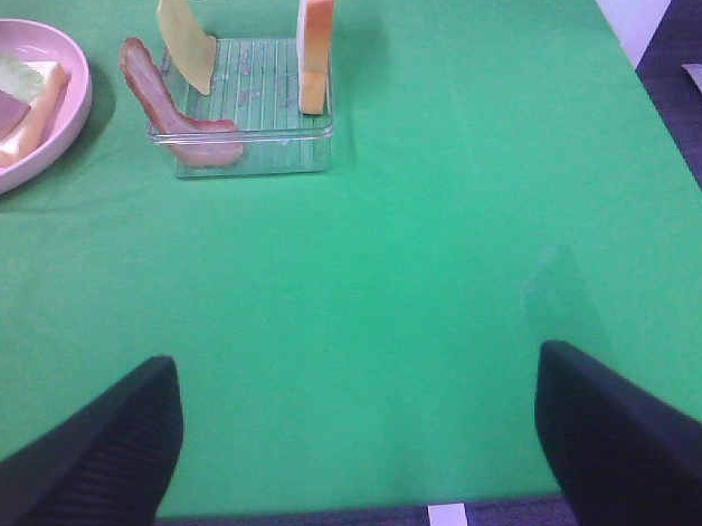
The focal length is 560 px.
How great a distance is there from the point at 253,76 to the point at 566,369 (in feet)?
1.485

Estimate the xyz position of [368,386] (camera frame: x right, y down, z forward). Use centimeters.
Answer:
(1.1, 7.6, 34.6)

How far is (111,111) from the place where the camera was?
474 millimetres

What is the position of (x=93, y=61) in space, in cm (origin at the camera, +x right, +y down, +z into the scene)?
(-23.5, -18.4, 50.8)

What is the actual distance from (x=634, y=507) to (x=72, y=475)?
81mm

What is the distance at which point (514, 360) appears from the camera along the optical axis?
0.356m

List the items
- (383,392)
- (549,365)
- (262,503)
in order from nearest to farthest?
(549,365)
(262,503)
(383,392)

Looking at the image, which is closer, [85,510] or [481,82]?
[85,510]

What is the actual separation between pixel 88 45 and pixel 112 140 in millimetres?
132

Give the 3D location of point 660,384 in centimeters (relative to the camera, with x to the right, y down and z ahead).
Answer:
(18.8, 7.4, 34.7)

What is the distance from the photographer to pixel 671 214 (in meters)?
0.417

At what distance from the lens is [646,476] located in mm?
83

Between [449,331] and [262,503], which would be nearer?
[262,503]

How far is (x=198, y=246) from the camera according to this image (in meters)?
0.401

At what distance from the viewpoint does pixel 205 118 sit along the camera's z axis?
46.7 cm

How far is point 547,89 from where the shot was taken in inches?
19.27

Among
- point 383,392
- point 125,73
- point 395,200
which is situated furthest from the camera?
point 395,200

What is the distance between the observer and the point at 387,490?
315 millimetres

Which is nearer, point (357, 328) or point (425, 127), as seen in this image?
point (357, 328)

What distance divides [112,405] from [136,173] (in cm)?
37.7

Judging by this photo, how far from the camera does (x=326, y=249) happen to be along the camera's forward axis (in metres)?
0.400

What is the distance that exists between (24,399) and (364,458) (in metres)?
0.207

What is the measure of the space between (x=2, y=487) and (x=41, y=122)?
1.473 feet
